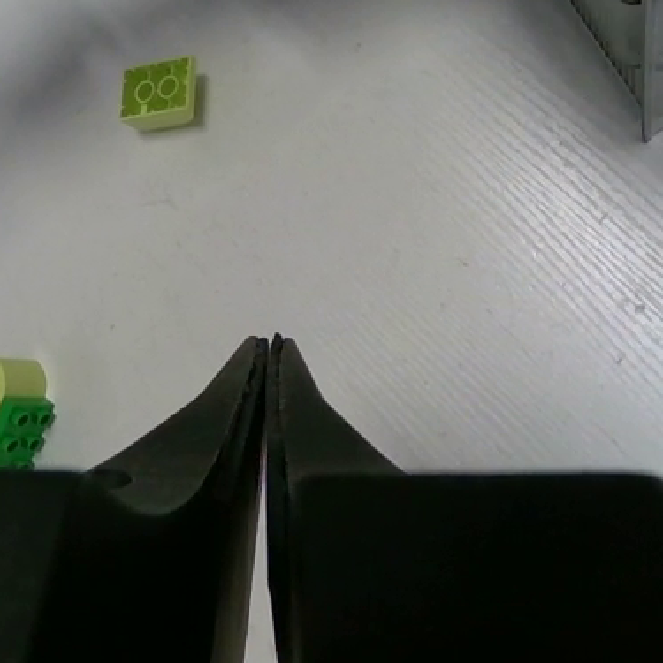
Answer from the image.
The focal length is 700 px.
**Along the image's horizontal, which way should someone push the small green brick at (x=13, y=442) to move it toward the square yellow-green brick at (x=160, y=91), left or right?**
right

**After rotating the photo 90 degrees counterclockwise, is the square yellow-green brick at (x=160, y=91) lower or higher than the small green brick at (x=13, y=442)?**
higher

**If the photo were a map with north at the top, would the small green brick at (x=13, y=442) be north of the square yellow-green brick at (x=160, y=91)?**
no

